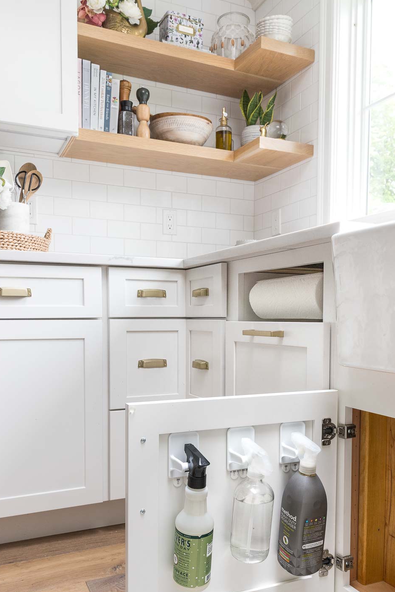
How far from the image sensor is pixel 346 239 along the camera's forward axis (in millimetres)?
845

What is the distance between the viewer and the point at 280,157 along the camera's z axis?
6.92ft

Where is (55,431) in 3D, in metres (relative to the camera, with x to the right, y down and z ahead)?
(-0.46, 0.44, 1.54)

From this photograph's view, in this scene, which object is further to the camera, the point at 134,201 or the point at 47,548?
the point at 134,201

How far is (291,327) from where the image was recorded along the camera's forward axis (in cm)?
119

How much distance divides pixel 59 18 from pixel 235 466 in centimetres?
168

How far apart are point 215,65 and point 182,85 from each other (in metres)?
0.24

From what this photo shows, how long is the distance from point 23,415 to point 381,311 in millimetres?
1168

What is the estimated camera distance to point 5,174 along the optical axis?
182 cm

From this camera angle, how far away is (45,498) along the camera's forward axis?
1.51 meters

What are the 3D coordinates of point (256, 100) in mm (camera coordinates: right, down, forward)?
(260, -862, 2184)

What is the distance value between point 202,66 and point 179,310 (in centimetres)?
108

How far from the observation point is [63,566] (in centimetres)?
140

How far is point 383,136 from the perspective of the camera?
185cm

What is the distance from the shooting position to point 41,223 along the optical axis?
2.05 m

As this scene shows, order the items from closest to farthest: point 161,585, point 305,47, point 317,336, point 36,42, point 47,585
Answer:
point 161,585 → point 317,336 → point 47,585 → point 36,42 → point 305,47

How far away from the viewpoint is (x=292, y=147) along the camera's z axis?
2.04 meters

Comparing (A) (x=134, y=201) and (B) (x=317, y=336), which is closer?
(B) (x=317, y=336)

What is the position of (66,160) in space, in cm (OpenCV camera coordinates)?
(-56, -59, 210)

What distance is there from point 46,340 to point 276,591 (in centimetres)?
100

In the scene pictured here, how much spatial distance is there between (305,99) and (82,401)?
1.55m

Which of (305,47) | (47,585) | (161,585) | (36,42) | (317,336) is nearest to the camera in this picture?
(161,585)
